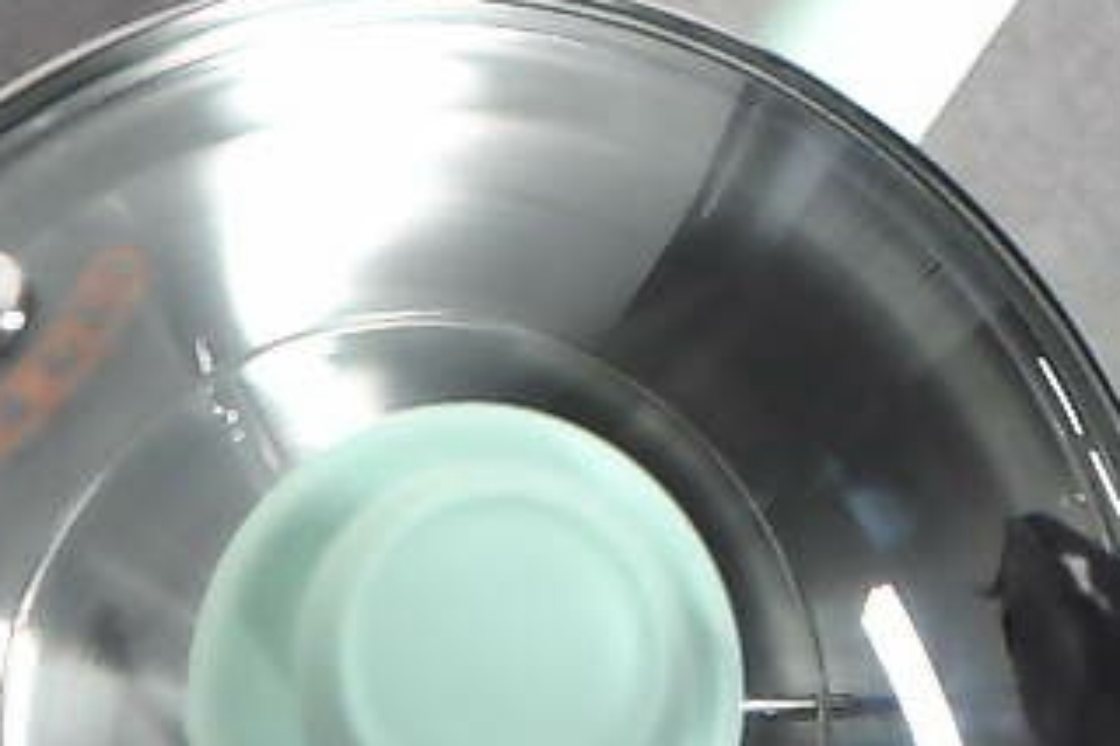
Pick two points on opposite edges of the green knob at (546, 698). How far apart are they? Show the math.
Actual size ≈ 4.9 cm
Opposite edges: (190, 698), (743, 698)
Size in the image = 743 − 190 = 553 px
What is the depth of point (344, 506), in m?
0.14
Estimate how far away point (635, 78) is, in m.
0.18
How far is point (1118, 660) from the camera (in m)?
0.10
